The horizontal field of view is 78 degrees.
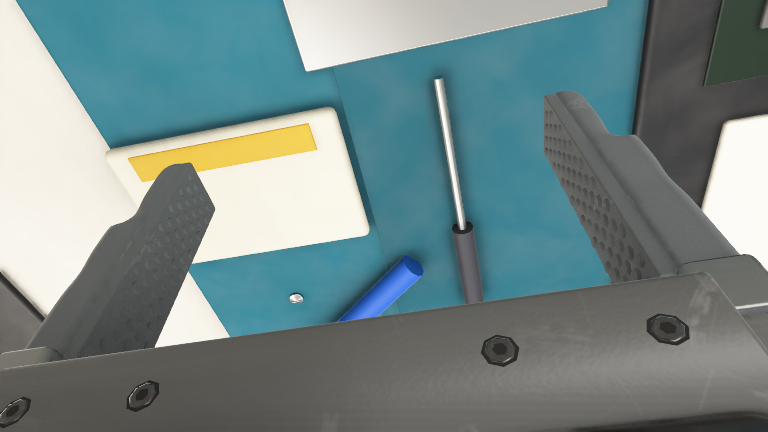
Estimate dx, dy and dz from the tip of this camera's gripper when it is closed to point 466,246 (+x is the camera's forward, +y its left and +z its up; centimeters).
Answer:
(25.1, -7.6, -4.5)

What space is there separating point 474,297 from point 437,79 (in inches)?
8.41

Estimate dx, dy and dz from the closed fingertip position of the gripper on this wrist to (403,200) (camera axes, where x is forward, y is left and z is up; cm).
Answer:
(24.0, -2.2, -0.6)

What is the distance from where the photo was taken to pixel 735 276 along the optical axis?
77mm

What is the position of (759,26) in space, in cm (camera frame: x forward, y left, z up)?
(29.8, -23.5, 11.8)

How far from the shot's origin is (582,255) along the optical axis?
43.3 centimetres

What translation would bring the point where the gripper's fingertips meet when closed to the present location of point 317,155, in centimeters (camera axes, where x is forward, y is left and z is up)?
(20.2, 4.4, 2.6)

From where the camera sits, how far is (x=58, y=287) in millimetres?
473

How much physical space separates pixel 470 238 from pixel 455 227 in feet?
0.05

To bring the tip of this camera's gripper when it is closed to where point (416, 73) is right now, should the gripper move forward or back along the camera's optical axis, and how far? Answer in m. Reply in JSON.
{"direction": "forward", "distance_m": 0.174}

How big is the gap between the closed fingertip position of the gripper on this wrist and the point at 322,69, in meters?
0.20

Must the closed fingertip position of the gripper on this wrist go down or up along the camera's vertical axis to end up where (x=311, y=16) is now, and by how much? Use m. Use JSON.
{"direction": "up", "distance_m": 0.107}

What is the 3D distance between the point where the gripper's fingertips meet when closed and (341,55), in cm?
18.7

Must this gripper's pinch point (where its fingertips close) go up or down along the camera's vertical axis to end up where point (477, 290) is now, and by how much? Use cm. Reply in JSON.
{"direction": "down", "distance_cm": 8.8}

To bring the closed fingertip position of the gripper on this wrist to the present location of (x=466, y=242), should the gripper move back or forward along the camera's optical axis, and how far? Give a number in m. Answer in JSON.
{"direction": "forward", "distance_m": 0.249}

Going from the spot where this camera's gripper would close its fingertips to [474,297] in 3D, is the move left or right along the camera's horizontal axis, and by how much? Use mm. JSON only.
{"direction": "right", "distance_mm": 90}

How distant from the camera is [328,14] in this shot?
30.1 centimetres

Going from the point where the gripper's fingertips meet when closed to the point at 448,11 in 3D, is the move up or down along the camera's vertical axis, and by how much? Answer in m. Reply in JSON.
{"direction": "up", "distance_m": 0.110}

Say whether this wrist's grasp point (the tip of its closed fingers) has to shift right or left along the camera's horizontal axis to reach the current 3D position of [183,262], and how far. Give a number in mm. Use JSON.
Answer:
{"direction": "left", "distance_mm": 53}
